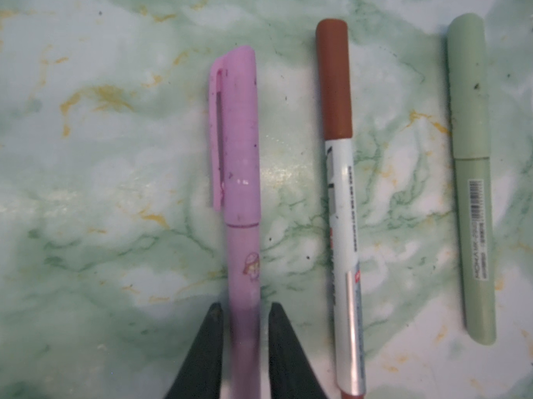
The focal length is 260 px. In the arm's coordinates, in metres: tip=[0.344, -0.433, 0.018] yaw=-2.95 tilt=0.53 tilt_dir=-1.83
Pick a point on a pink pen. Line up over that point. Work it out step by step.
Pink pen: at (233, 92)
Spot straight below the gripper: (241, 317)
Gap right in the picture ≈ -0.004 m
Gap up in the picture ≈ 0.074 m
Picture right, in the arm's axes = (cos(yaw), sin(yaw)) = (cos(-2.95), sin(-2.95)) = (-0.982, -0.190)
Picture up, in the arm's axes = (-sin(yaw), cos(yaw)) = (0.190, -0.982)
Move = gap right · picture right + gap up · picture up = -0.004 · (-0.982, -0.190) + 0.074 · (0.190, -0.982) = (0.018, -0.072) m
Goal = tip + move = (0.344, -0.433) + (0.018, -0.072) = (0.362, -0.505) m
Distance to move = √(0.018² + (-0.072)²) = 0.074 m
Lined up before the move (within 0.02 m)? 0.074 ≥ 0.02, so no
